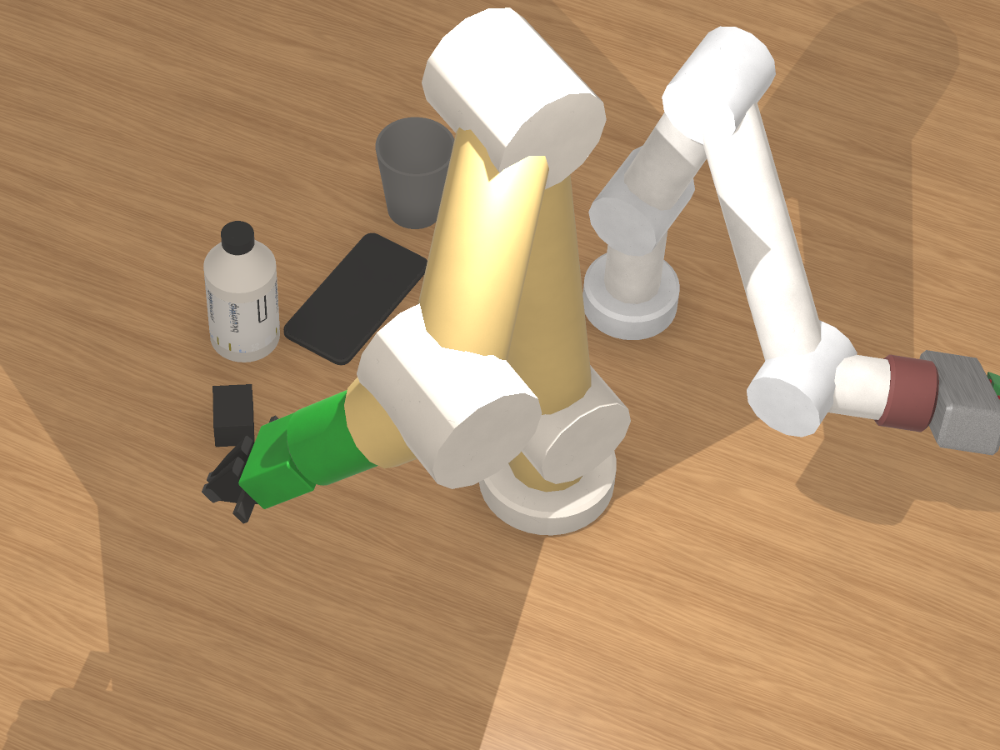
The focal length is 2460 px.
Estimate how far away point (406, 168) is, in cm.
243.5
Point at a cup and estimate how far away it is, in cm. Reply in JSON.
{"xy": [413, 169], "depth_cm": 243.8}
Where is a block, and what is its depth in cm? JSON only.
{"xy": [232, 414], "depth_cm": 224.1}
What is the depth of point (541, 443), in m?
2.102
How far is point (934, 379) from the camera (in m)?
2.104
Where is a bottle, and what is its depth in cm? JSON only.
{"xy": [242, 295], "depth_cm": 224.0}
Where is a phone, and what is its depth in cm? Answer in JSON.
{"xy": [356, 298], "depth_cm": 235.9}
